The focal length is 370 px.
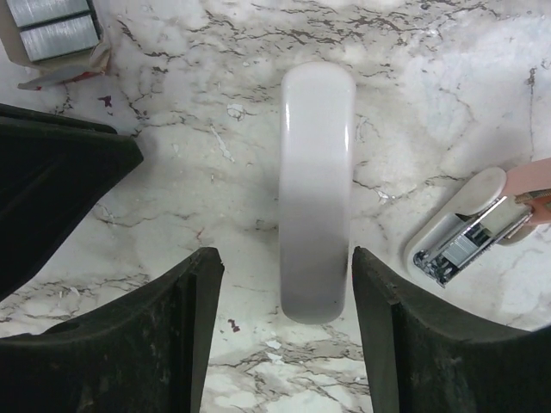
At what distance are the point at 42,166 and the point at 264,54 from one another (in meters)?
0.099

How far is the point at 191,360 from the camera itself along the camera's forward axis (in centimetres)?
10.9

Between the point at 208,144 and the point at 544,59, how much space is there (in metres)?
0.155

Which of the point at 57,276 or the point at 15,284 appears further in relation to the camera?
the point at 57,276

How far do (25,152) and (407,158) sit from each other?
15.4 cm

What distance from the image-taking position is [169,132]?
183 millimetres

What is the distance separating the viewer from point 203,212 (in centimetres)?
19.6

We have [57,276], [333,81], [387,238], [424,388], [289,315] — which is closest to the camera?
[424,388]

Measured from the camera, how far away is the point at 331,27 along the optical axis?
15.9cm

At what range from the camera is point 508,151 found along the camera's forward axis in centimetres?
16.7

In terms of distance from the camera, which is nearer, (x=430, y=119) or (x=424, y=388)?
(x=424, y=388)

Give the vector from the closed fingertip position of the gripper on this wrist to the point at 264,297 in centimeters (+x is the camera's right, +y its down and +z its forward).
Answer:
(-1.0, 3.1, 6.1)

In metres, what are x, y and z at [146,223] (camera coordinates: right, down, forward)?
(-0.068, 0.009, 0.202)

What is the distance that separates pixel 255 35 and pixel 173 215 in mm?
97

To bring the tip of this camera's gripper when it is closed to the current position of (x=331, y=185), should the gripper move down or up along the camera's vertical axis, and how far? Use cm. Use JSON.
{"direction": "up", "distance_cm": 2.8}

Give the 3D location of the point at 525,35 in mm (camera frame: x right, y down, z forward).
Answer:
(106, -73, 151)

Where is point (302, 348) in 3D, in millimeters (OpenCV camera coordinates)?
(16, 84, 220)

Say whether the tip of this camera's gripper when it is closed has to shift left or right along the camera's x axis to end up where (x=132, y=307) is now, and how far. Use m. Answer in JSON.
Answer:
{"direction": "left", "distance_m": 0.037}

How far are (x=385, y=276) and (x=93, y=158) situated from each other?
0.123 metres

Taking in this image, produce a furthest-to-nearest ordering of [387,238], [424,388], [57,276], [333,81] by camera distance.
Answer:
[57,276] → [387,238] → [333,81] → [424,388]

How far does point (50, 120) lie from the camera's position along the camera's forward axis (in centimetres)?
15.7

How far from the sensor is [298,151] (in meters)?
0.138

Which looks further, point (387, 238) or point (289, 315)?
point (387, 238)

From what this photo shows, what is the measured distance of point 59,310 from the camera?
229 mm

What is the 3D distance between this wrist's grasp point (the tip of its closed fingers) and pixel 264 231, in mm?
48

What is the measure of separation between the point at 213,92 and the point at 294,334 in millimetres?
140

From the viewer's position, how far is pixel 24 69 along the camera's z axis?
18.1 centimetres
